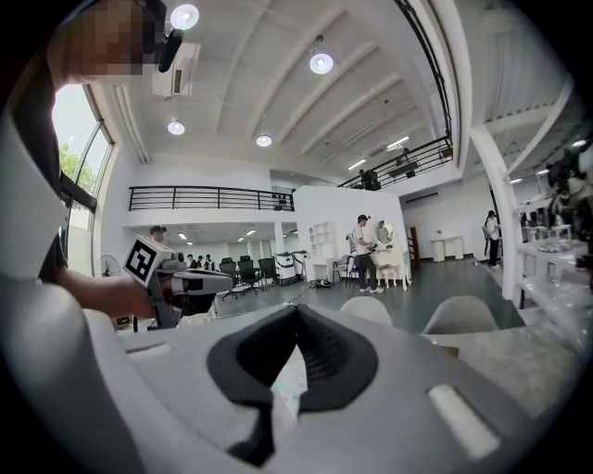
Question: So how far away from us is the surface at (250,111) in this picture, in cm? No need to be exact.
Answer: Maybe 408 centimeters.

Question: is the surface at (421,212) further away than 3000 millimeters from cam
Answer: Yes.

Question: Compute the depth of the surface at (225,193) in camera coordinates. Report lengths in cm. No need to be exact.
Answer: Around 476 centimeters.

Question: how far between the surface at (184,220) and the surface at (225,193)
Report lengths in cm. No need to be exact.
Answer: It's about 177 centimeters.

